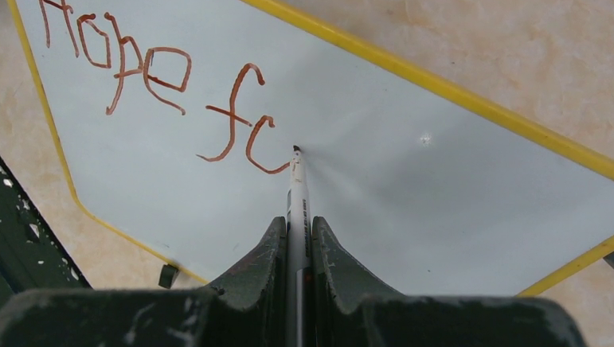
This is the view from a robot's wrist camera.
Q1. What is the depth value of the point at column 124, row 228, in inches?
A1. Around 13.4 in.

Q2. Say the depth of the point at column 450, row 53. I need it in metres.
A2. Roughly 0.365 m from the viewpoint.

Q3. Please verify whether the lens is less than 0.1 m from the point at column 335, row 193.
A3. Nope.

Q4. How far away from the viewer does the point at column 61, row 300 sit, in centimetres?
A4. It's 3.4 cm away.

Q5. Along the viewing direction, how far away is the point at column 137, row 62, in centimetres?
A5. About 19.6 cm from the camera.

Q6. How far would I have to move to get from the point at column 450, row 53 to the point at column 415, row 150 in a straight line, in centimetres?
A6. ~24.8 cm

